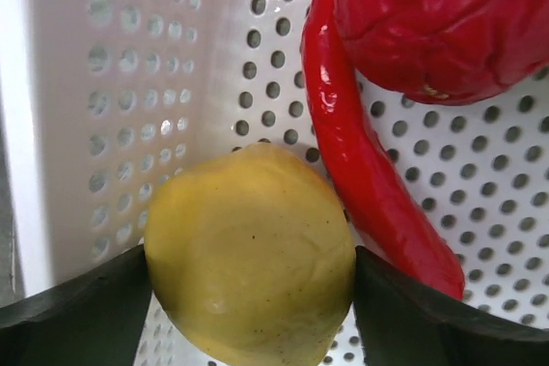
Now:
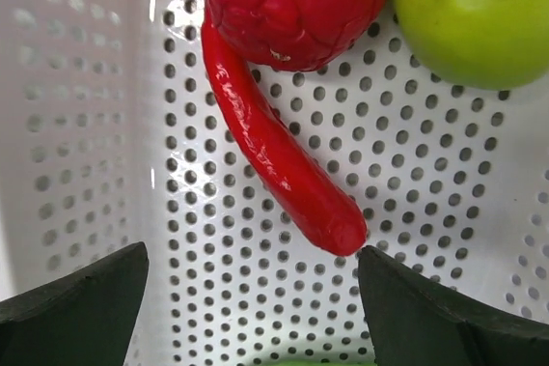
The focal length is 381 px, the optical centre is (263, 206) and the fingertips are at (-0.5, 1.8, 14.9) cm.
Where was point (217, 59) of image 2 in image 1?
[322, 61]
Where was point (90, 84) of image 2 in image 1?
[160, 51]
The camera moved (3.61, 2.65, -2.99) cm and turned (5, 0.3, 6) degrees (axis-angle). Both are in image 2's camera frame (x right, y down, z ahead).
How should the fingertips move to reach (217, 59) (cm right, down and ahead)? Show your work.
In image 1: (322, 61)
Lens distortion: small
Corrected for the turn = (322, 61) rotated by (-5, -0.3, -6) degrees = (305, 93)
Parallax in x = 305 − 217 = 88 px
Pixels from centre = 305 − 263 = 42 px
Depth = (focal length × move right − pixels from centre × move ahead) ÷ parallax = (381 × 3.61 − 42 × (-2.99)) ÷ 88 = (1375.41 − (-125.58)) ÷ 88 = 1500.99 ÷ 88 = 17.1 cm
Right of the camera = (x − centre x) × depth ÷ focal length = (217 − 263) × 17.1 ÷ 381 = -2.1 cm
Down from the camera = (y − centre y) × depth ÷ focal length = (59 − 206) × 17.1 ÷ 381 = -6.6 cm
Offset = (right, down, depth) − fingertips = (-2.1, -6.6, 17.1) − (-0.5, 1.8, 14.9) = (-1.6, -8.4, 2.2) cm
Is that point where the fingertips would close? no
